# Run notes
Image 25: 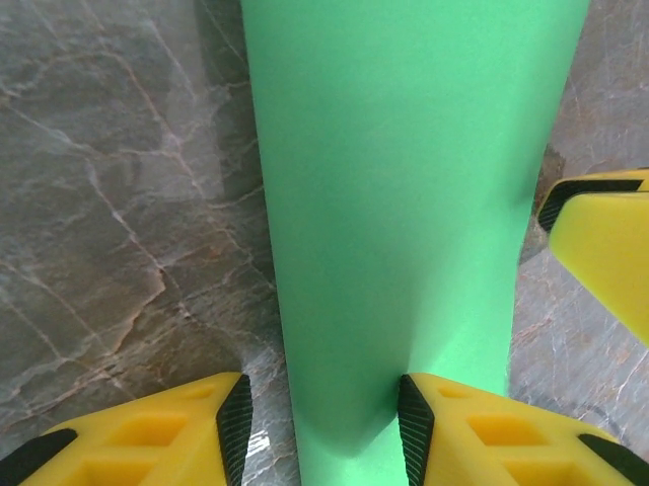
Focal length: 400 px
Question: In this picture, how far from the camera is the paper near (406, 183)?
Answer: around 75 mm

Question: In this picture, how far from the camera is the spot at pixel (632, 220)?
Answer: around 80 mm

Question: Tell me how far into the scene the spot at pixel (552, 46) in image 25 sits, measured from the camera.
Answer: around 95 mm

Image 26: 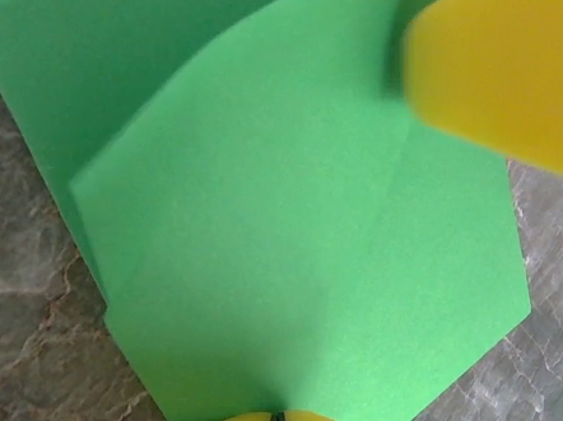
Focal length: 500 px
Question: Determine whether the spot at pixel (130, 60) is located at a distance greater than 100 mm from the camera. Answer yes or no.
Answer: no

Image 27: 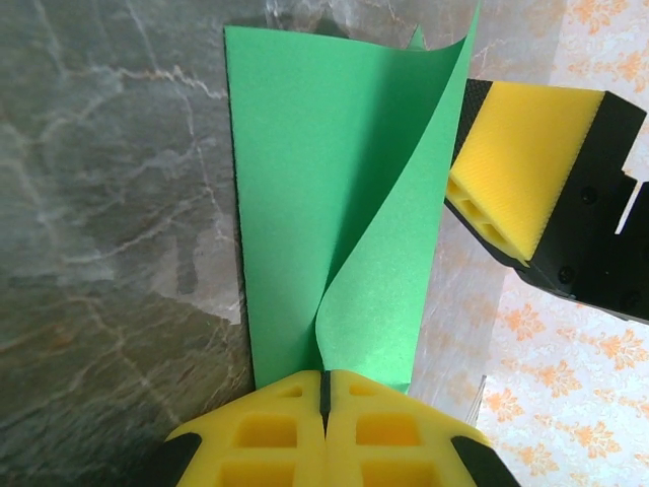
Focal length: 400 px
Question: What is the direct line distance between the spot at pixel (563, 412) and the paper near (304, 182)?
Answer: around 672 mm

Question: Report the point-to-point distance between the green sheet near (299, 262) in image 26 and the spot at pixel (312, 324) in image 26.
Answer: around 13 mm

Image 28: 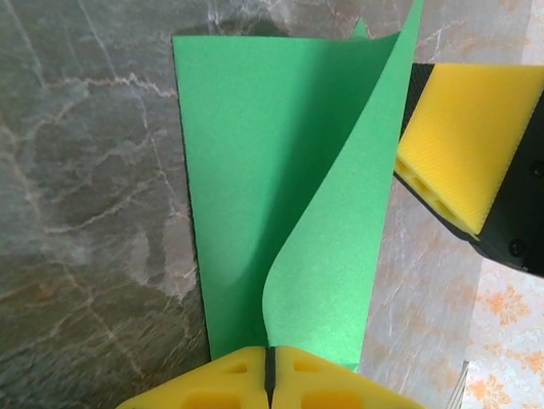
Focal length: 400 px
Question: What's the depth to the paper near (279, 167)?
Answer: around 94 mm

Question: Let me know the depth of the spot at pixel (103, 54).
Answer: around 61 mm

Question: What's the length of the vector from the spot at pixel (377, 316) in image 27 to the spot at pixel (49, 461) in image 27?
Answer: around 69 mm

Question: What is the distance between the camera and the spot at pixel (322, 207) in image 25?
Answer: around 70 mm

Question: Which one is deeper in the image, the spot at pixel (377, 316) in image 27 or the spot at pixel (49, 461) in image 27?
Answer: the spot at pixel (377, 316) in image 27

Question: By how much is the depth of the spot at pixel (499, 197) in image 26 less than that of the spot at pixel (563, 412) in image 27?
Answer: 459 mm

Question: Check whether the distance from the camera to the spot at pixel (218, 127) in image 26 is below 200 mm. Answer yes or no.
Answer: yes

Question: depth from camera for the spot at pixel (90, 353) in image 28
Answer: around 66 mm

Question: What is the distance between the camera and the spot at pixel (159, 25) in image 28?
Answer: around 68 mm

